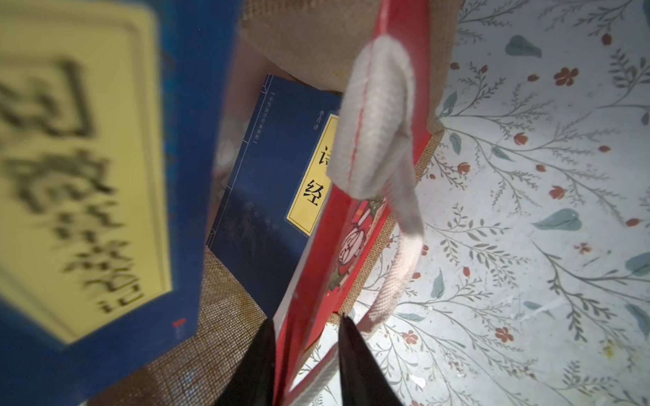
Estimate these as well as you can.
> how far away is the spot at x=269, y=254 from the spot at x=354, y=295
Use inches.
~5.5 inches
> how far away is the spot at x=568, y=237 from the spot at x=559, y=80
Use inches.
~5.4 inches
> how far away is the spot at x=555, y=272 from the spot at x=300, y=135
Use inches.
~10.4 inches
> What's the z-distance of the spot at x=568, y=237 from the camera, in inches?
Its depth is about 9.2 inches.
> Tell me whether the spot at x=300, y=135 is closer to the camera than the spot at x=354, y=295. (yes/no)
Yes
